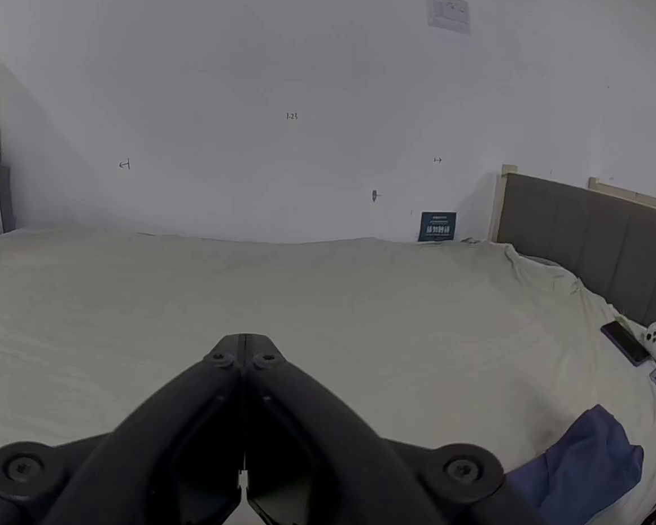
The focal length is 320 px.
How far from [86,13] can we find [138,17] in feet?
0.827

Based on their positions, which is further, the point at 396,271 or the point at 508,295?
the point at 396,271

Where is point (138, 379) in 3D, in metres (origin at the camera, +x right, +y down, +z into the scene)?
(-0.278, 0.198, 0.422)

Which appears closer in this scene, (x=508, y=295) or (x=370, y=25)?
(x=508, y=295)

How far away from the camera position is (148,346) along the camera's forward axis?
19.58 inches

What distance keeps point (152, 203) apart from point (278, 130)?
0.559 m

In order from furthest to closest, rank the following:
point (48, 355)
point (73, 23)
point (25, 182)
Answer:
point (25, 182)
point (73, 23)
point (48, 355)

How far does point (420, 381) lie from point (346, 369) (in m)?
0.130

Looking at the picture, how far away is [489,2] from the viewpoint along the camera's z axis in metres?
1.029

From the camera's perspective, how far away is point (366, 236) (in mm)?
1289

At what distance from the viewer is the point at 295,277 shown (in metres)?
0.866

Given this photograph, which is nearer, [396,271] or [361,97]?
[396,271]

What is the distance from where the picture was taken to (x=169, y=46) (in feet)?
2.842

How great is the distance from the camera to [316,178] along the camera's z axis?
1165mm

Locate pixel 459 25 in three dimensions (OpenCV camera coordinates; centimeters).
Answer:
(63.2, -93.3, 105.0)

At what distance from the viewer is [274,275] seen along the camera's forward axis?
2.827 feet

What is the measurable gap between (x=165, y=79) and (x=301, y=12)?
1.888ft

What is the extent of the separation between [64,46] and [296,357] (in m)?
1.407

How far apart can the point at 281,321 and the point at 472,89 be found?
1205 mm

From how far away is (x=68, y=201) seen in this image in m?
0.992

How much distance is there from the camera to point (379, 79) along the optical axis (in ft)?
3.524

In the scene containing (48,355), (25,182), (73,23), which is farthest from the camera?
(25,182)

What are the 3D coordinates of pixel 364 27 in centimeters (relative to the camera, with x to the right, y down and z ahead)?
(19.2, -85.9, 98.8)
